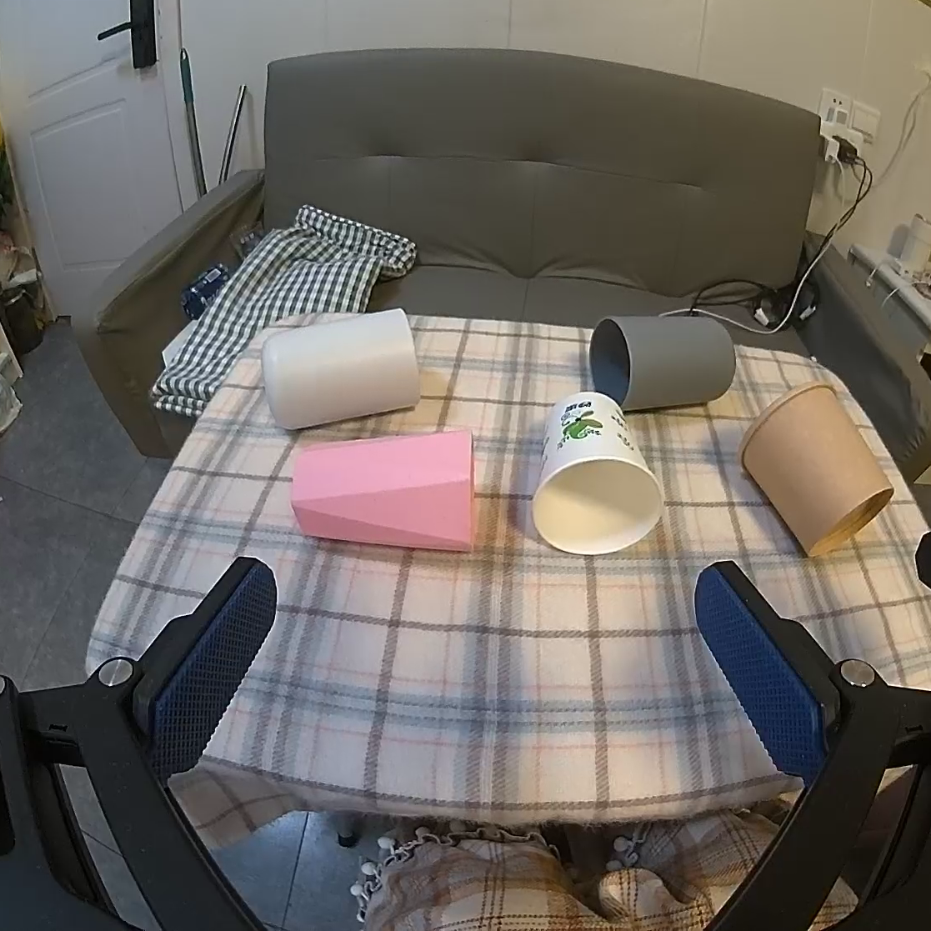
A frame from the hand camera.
Q: If a sheet were pulled sideways across the picture so it covered the white cup @ (597, 500) before the brown paper cup @ (805, 454), which side would it come from, right or left?
A: left
Q: Which side of the brown paper cup @ (805, 454), left or right from the camera's view, can a gripper come in from sideways with no risk of bumping the grey cup @ (643, 361)?
A: right
Q: Were the grey cup @ (643, 361) exchanged with an item placed at the very middle of the picture, in which direction, right or left, would the item be carried?
A: right
